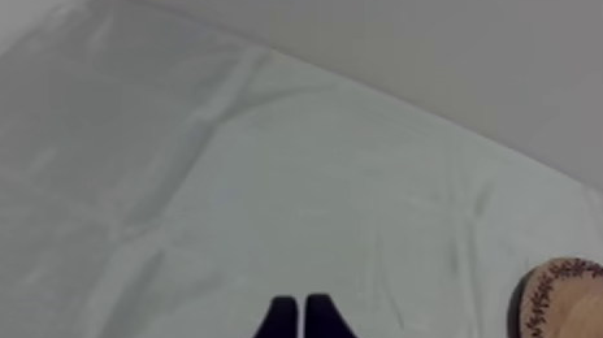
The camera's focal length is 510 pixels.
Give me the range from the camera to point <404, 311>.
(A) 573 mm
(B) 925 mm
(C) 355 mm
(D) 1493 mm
C
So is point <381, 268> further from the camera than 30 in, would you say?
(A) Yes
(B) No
B
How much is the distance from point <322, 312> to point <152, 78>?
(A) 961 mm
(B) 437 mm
B
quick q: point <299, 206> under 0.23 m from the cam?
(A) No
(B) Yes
A
